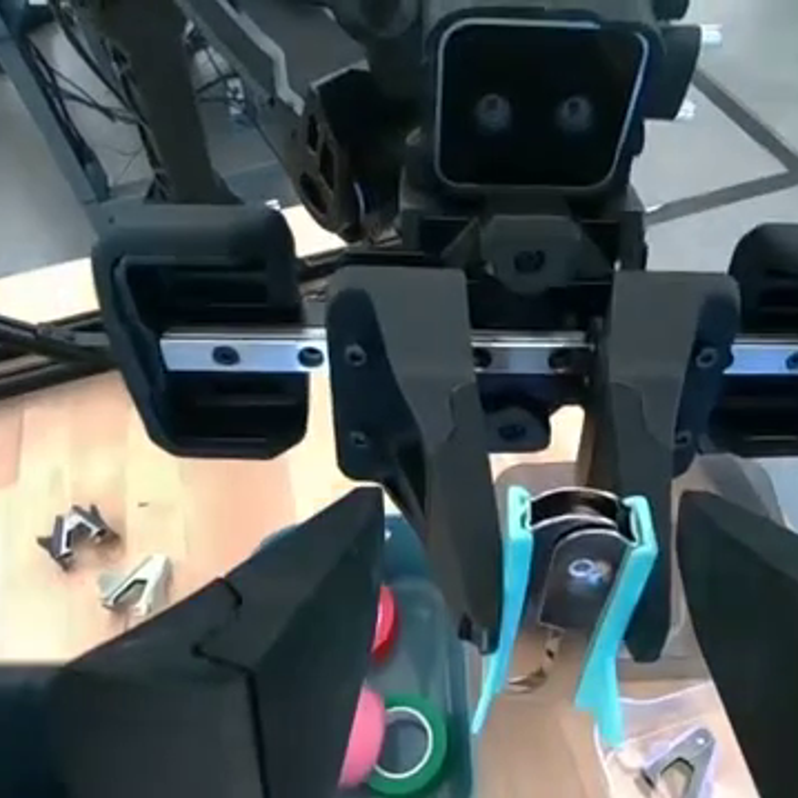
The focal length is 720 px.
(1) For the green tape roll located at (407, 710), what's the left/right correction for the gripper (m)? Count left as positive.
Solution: +0.052
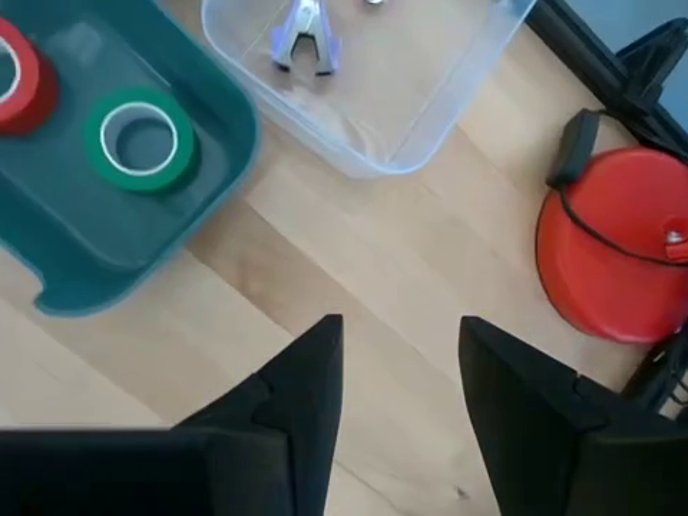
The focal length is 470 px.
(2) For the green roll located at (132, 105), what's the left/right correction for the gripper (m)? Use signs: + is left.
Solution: +0.146
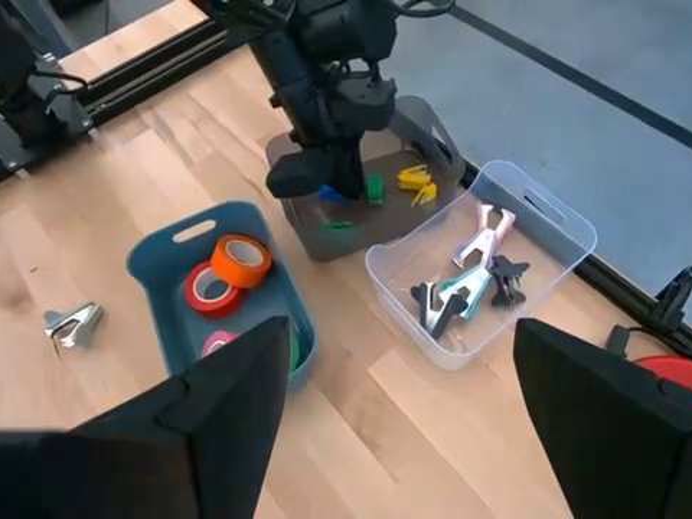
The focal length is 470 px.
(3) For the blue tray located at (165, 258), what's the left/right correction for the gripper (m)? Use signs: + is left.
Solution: +0.222
